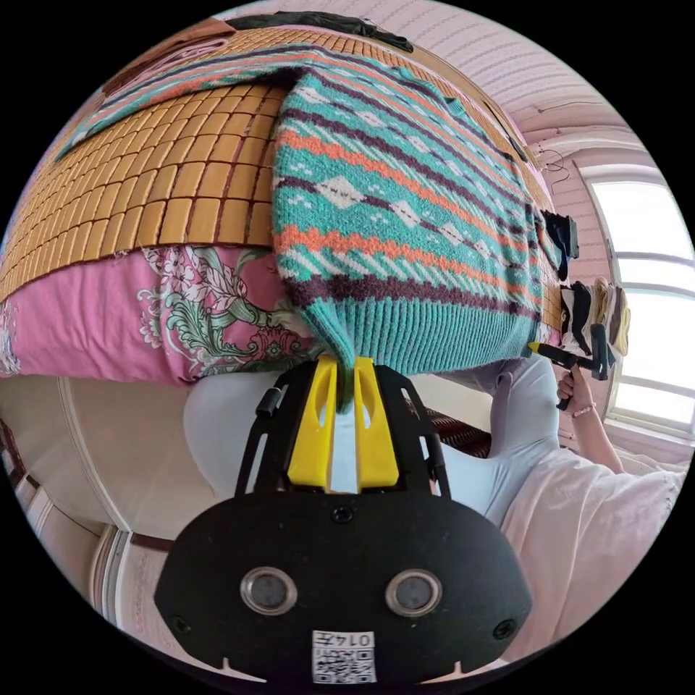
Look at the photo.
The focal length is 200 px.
Camera-to-pixel (307, 514) range (centimetres)?
=> 4.5
Can you tell how far pixel (415, 500) is from the camera (centimetres)?
=> 4.8
distance from pixel (380, 432) to pixel (339, 533) (centimetres)?
=> 4.1
quick check: pixel (339, 533) or pixel (373, 463) closer to cam?
=> pixel (339, 533)
Between pixel (373, 463) and pixel (307, 514), what's the distance (centimetres)?
=> 2.9
